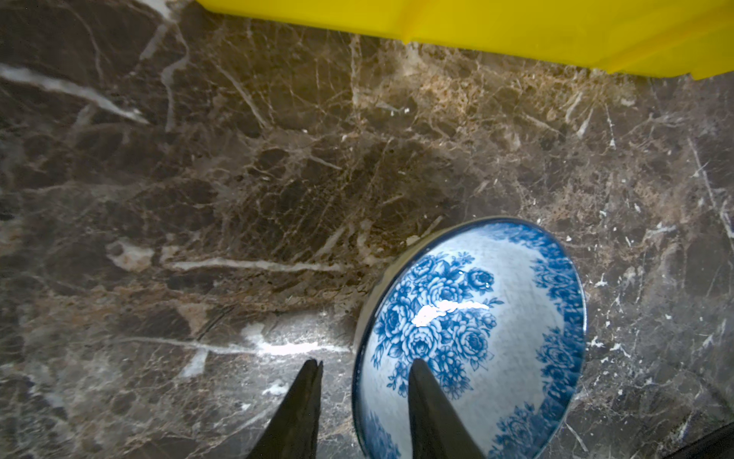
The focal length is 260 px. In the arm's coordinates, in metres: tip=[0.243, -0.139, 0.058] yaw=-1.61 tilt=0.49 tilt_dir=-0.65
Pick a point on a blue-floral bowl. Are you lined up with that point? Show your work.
Blue-floral bowl: pixel (475, 305)
Spot straight below the gripper: (361, 378)
Error right in the picture ~ 0.079 m
Error up in the picture ~ 0.007 m
Picture right, in the arm's axes = (cos(yaw), sin(yaw)) = (cos(-1.61), sin(-1.61)) = (-0.039, -0.999)
Picture up, in the arm's axes = (-sin(yaw), cos(yaw)) = (0.999, -0.039)
Move = error right * picture right + error up * picture up = 0.079 * (-0.039, -0.999) + 0.007 * (0.999, -0.039) = (0.004, -0.079) m
Goal = tip + move = (0.243, -0.139) + (0.004, -0.079) = (0.247, -0.218) m
Length of the move = sqrt(0.004**2 + (-0.079)**2) = 0.079 m
Lined up (within 0.02 m)? 0.079 >= 0.02, so no
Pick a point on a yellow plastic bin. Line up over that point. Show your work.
Yellow plastic bin: pixel (640, 37)
Spot straight below the gripper: (361, 378)
Error right in the picture ~ 0.161 m
Error up in the picture ~ 0.145 m
Picture right, in the arm's axes = (cos(yaw), sin(yaw)) = (cos(-1.61), sin(-1.61)) = (-0.039, -0.999)
Picture up, in the arm's axes = (-sin(yaw), cos(yaw)) = (0.999, -0.039)
Move = error right * picture right + error up * picture up = 0.161 * (-0.039, -0.999) + 0.145 * (0.999, -0.039) = (0.139, -0.166) m
Goal = tip + move = (0.243, -0.139) + (0.139, -0.166) = (0.382, -0.305) m
Length of the move = sqrt(0.139**2 + (-0.166)**2) = 0.217 m
Lined up to begin with (within 0.02 m)? 0.217 >= 0.02, so no
